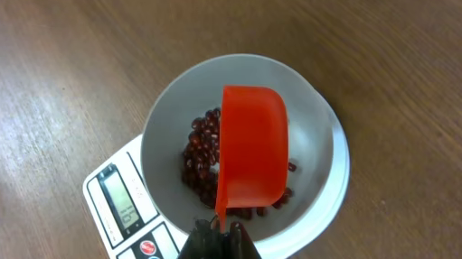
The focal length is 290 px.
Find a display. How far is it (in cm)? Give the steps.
Pixel: (123, 205)
Endpoints: (111, 175), (130, 224)
Apparent span = sqrt((130 - 111)^2 + (224 - 175)^2) = 53 px
Physical span ≈ 4.9 cm
Distance from the camera = focal length * physical span / apparent span = 290 * 4.9 / 53 = 26.8 cm
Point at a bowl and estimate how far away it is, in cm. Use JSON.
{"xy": [192, 96], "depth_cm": 21.4}
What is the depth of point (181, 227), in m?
0.173
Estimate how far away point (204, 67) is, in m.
0.201
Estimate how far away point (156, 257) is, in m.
0.237
